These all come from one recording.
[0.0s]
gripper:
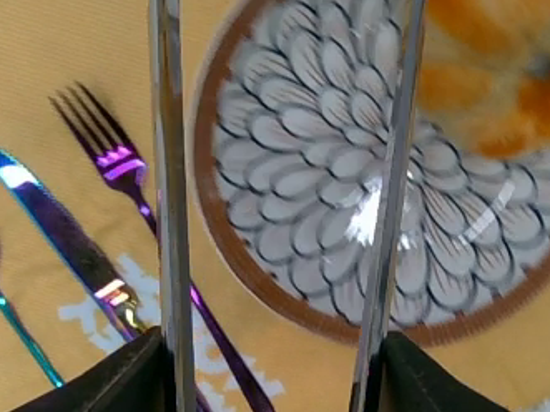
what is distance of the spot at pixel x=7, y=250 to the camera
About 35.3cm from the camera.
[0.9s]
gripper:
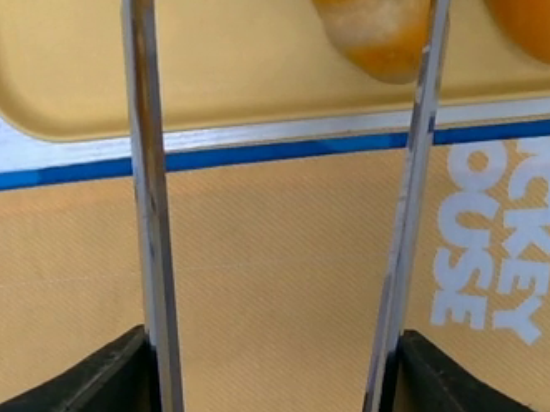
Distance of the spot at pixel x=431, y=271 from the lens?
About 28.7cm from the camera.
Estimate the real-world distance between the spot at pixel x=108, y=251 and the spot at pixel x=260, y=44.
11.2cm or so.
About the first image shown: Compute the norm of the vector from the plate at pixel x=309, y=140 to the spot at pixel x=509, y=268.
I'd say 12.4cm.
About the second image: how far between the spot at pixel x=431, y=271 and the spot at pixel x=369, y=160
5.7cm or so.
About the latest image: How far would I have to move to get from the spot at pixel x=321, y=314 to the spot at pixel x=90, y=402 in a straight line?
Somewhere around 20.1cm.
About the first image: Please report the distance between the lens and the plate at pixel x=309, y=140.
Roughly 33.9cm from the viewpoint.
